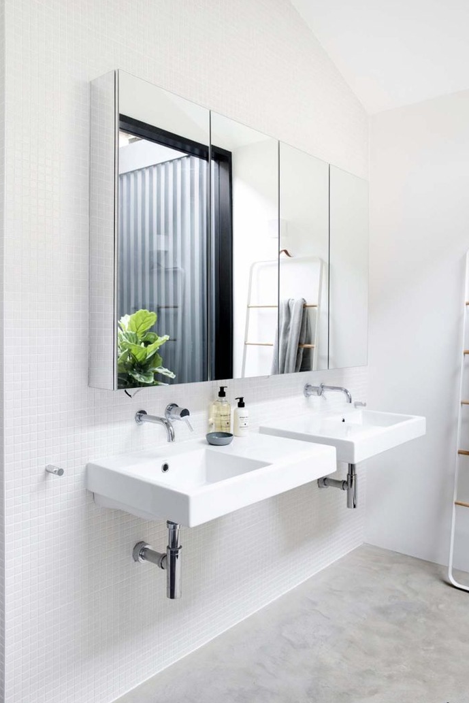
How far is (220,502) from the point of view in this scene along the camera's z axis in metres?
1.66

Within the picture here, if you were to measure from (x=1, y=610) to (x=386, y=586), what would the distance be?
1.97 meters

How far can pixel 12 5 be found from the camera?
1.63 metres

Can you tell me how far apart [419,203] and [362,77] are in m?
0.77

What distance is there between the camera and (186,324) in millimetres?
2074

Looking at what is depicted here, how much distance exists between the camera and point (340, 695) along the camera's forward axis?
6.72 ft

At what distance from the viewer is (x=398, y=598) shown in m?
2.77

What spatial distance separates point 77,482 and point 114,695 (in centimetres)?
80

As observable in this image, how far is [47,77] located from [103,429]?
1174 mm

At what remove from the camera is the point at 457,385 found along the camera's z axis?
3.07 m

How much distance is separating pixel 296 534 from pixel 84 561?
1.30m

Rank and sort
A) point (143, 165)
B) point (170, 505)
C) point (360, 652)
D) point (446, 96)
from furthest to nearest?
point (446, 96) > point (360, 652) > point (143, 165) > point (170, 505)

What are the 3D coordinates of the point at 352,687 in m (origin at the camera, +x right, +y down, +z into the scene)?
(0.44, 1.26, 2.10)

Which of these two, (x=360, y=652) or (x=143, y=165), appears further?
(x=360, y=652)

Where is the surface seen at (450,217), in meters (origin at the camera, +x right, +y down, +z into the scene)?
(1.20, -0.74, 3.05)

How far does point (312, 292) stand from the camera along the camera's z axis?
2764mm

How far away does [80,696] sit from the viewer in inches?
73.9

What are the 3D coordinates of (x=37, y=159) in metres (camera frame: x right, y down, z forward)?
(-0.62, -0.61, 1.72)

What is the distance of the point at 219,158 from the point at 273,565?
6.26 ft

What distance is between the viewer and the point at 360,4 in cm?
258

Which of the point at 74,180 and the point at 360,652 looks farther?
the point at 360,652

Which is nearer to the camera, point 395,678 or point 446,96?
point 395,678

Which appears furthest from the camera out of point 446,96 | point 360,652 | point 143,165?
point 446,96
